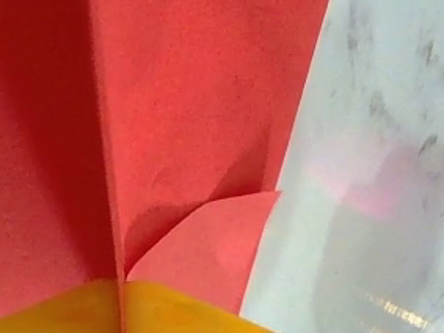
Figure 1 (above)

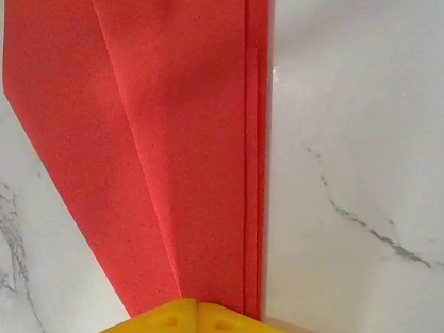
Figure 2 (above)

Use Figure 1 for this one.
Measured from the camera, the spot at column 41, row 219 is 9.7 centimetres away.
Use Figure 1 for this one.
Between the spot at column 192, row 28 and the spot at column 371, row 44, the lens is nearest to the spot at column 192, row 28.
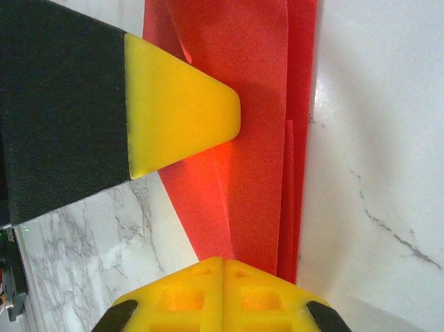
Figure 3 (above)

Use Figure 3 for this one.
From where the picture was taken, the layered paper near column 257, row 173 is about 9.0 centimetres away.
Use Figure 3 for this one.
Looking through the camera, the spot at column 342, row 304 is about 7.5 centimetres away.
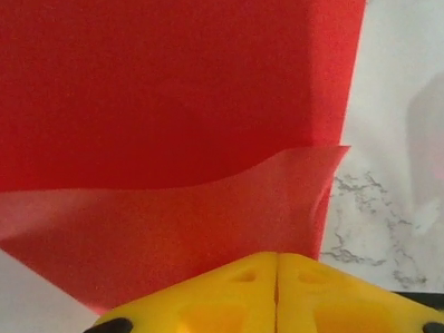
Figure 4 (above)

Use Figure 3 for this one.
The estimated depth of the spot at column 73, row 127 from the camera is 6.4 centimetres.
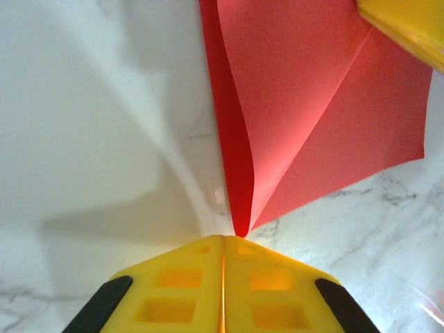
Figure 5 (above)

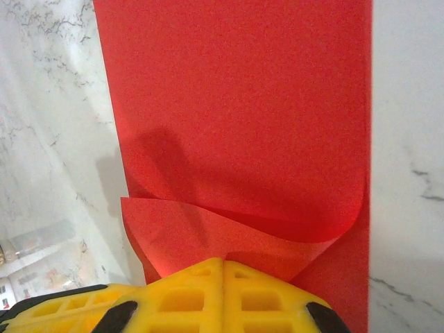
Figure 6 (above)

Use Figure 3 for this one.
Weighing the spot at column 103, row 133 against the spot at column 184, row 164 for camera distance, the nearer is the spot at column 103, row 133.
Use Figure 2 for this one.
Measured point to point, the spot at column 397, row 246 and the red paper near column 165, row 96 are 5.8 centimetres apart.
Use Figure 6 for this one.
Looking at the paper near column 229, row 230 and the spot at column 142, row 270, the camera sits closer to the paper near column 229, row 230.
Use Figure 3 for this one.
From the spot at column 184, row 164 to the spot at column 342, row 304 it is 7.6 centimetres.
